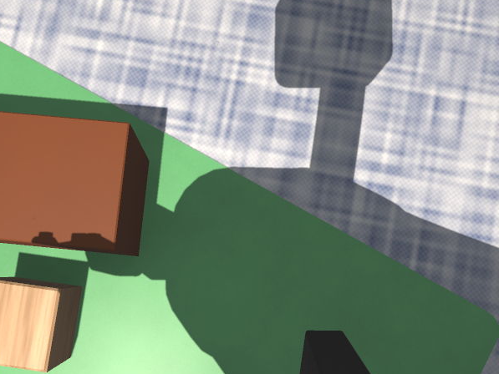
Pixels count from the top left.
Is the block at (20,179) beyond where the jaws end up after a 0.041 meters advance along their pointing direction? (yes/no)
yes

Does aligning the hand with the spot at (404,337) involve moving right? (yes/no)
yes

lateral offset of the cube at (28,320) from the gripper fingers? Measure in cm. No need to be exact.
6 left

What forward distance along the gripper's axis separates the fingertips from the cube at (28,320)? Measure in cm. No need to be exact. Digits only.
7

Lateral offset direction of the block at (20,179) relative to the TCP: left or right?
left

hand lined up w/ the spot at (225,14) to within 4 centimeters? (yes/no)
no

